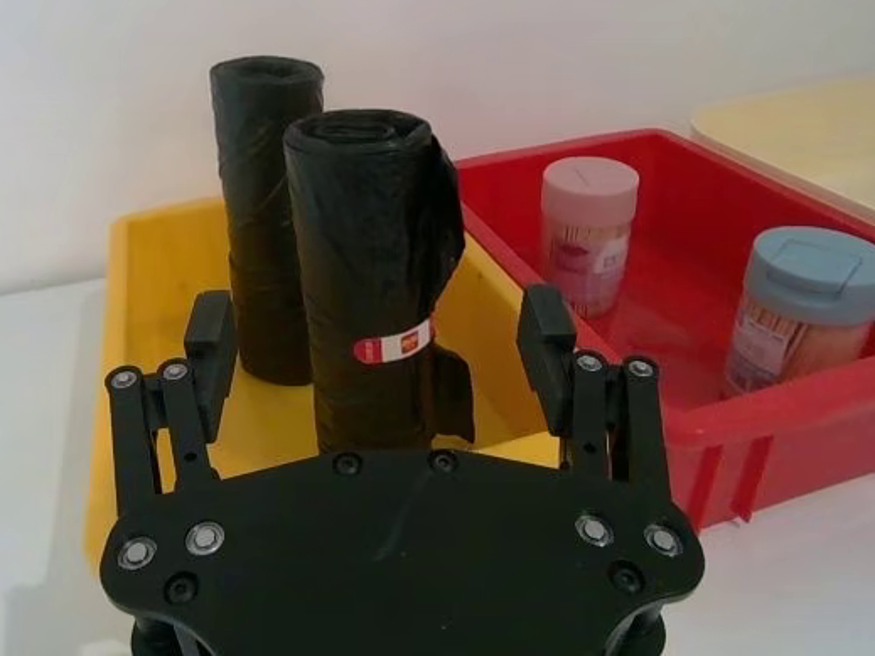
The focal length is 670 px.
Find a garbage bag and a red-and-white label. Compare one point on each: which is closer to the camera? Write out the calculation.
Garbage bag: at (371, 179), depth ≈ 20.0 cm
Red-and-white label: at (390, 348), depth ≈ 23.4 cm
Compare the depths: 20.0 < 23.4
Answer: garbage bag
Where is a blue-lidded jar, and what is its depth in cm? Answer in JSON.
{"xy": [818, 284], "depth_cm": 27.0}
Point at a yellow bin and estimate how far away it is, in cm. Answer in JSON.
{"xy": [166, 252], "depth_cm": 41.8}
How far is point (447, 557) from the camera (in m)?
0.098
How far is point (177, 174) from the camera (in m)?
0.448
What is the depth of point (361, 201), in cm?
20.3
